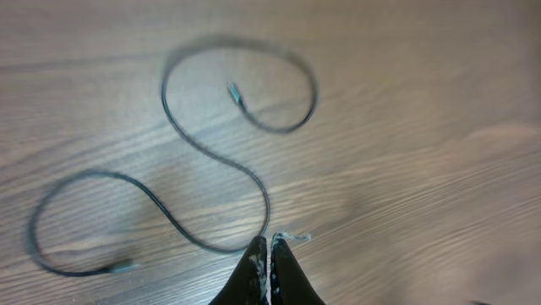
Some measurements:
**For point x=475, y=156 and point x=138, y=63, which is farther from the camera?**
point x=475, y=156

**How far does point x=401, y=207 lie from the point of view of this shot, in mm?**
465 mm

**What's the distance from my viewpoint to point x=15, y=97, in mm?**
305 mm

**Check which of point x=510, y=113 and point x=325, y=178 is farther from the camera.**
point x=510, y=113

**Distance of point x=210, y=69 from the lens, in mm?**
376 mm

